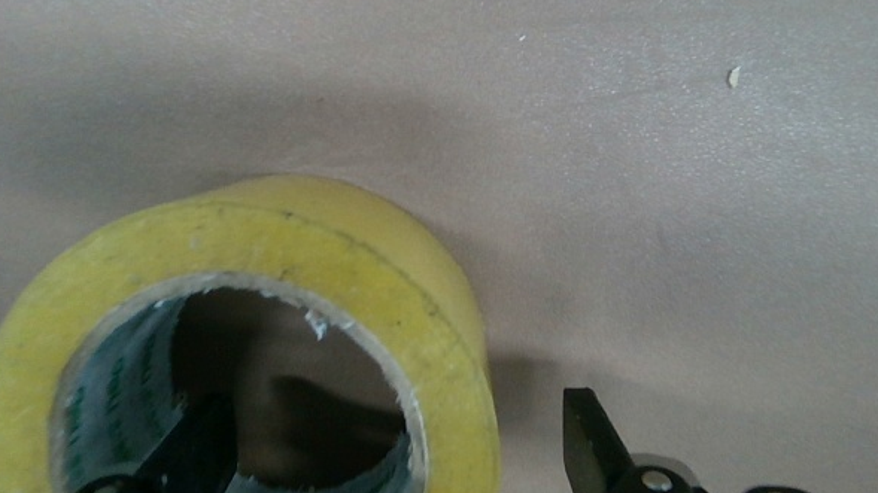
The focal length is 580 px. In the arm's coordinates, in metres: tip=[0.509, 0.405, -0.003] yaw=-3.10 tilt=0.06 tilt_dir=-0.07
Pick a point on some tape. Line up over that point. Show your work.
Tape: pixel (73, 405)
Going straight down, the gripper lands at: (399, 402)
Gap right in the picture ≈ -0.063 m
Gap up in the picture ≈ 0.021 m
Picture right, in the arm's axes = (cos(yaw), sin(yaw)) = (cos(-3.10), sin(-3.10)) = (-0.999, -0.042)
Picture up, in the arm's axes = (-sin(yaw), cos(yaw)) = (0.042, -0.999)
Move = gap right × picture right + gap up × picture up = -0.063 × (-0.999, -0.042) + 0.021 × (0.042, -0.999) = (0.064, -0.018) m
New position = tip + move = (0.509, 0.405) + (0.064, -0.018) = (0.573, 0.387) m
Distance to move = √(0.064² + (-0.018)²) = 0.066 m
Lined up before the move (within 0.02 m)? 0.066 ≥ 0.02, so no
